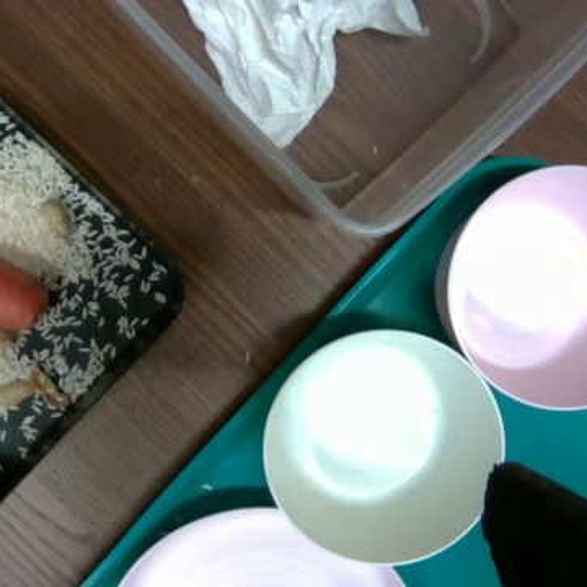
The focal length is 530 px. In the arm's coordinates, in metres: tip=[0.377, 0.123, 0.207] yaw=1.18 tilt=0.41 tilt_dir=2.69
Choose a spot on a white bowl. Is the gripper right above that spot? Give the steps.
White bowl: pixel (383, 445)
Spot straight below the gripper: (223, 335)
Offset right in the image ~ 0.091 m
Offset up in the image ~ -0.060 m
Image right, in the arm's axes = (cos(yaw), sin(yaw)) = (cos(1.18), sin(1.18)) = (0.381, 0.925)
Image up, in the arm's axes = (-sin(yaw), cos(yaw)) = (-0.925, 0.381)
Move = offset right * image right + offset up * image up = 0.091 * (0.381, 0.925) + (-0.060) * (-0.925, 0.381) = (0.090, 0.061) m
Target = tip + move = (0.377, 0.123) + (0.090, 0.061) = (0.467, 0.184) m
Distance to move = sqrt(0.090**2 + 0.061**2) = 0.109 m
Lined up (within 0.02 m)? 0.109 >= 0.02, so no
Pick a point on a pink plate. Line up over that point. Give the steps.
Pink plate: pixel (242, 548)
Spot straight below the gripper: (223, 335)
Offset right in the image ~ 0.012 m
Offset up in the image ~ -0.123 m
Image right, in the arm's axes = (cos(yaw), sin(yaw)) = (cos(1.18), sin(1.18)) = (0.381, 0.925)
Image up, in the arm's axes = (-sin(yaw), cos(yaw)) = (-0.925, 0.381)
Move = offset right * image right + offset up * image up = 0.012 * (0.381, 0.925) + (-0.123) * (-0.925, 0.381) = (0.118, -0.036) m
Target = tip + move = (0.377, 0.123) + (0.118, -0.036) = (0.495, 0.087) m
Distance to move = sqrt(0.118**2 + (-0.036)**2) = 0.123 m
Lined up to begin with (within 0.02 m)? 0.123 >= 0.02, so no
